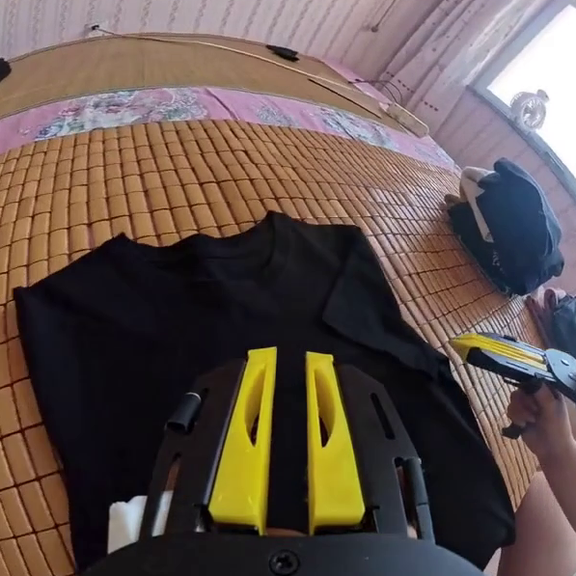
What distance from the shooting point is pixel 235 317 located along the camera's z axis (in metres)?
0.270

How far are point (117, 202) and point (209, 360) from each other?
0.241m

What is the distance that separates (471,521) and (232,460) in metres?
0.396

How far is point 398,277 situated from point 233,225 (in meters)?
0.267

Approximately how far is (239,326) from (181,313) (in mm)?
59

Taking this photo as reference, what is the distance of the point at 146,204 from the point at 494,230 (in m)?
0.677

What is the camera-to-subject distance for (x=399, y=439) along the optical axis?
0.070 meters

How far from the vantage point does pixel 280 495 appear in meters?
0.188

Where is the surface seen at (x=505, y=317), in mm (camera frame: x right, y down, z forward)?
(523, 44, 529)

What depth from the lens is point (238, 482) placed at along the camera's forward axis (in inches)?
2.26

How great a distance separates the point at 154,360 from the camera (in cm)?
21.8

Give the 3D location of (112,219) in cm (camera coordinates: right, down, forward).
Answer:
(-21.0, -9.2, 29.1)

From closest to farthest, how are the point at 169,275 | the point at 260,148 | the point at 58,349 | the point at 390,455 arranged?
1. the point at 390,455
2. the point at 58,349
3. the point at 169,275
4. the point at 260,148

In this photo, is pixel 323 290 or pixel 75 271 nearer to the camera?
pixel 75 271

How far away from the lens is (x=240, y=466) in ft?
0.204

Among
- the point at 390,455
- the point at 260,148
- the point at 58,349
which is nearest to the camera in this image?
the point at 390,455

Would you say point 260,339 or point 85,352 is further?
point 260,339

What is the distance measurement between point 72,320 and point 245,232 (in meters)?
0.220

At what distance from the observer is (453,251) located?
0.566 metres

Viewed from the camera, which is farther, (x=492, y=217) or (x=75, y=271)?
(x=492, y=217)

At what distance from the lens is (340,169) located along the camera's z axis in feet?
1.775

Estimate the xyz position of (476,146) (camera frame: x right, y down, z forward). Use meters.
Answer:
(1.131, -0.951, 1.361)

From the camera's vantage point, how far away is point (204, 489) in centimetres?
5.4
